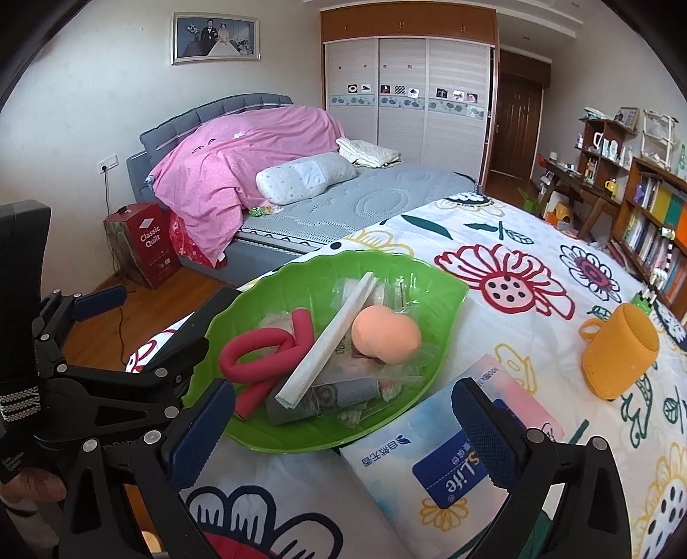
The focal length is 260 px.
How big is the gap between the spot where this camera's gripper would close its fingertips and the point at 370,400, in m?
0.049

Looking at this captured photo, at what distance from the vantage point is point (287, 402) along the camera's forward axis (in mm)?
143

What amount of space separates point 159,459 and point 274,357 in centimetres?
12.5

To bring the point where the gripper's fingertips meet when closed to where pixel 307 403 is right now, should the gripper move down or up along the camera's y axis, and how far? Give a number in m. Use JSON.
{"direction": "down", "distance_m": 0.030}

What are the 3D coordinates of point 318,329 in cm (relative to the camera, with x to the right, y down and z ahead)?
(-2.6, 2.5, 25.2)

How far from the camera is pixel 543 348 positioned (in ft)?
0.705

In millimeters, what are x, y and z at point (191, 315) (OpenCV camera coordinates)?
(-178, 14, 269)

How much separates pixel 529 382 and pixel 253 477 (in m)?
0.242

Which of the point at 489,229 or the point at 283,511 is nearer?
the point at 283,511

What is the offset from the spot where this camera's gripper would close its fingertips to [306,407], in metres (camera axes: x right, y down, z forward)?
(-0.027, 0.033, 0.037)

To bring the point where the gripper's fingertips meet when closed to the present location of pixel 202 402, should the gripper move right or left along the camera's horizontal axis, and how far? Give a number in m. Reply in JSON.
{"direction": "left", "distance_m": 0.054}

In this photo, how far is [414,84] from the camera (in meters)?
2.397

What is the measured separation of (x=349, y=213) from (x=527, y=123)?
4.806 m

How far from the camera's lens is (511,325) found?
241 mm

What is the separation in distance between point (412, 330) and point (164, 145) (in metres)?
2.098

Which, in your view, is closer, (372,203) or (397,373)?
(397,373)

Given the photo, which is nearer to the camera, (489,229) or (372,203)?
(489,229)

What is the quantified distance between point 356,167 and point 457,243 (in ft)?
6.045

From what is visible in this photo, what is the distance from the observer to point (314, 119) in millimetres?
1853

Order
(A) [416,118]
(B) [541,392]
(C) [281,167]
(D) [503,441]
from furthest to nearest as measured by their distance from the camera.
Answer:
(A) [416,118] → (C) [281,167] → (B) [541,392] → (D) [503,441]

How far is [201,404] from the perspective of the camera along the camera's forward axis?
81mm

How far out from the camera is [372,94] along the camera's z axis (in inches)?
106.58

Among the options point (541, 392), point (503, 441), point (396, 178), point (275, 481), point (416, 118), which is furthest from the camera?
point (416, 118)

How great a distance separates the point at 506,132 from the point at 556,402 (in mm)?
5406

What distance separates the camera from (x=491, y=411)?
77mm

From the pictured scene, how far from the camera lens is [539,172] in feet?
10.569

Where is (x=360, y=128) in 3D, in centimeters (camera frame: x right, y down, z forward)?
(21.1, -242.6, 310.2)
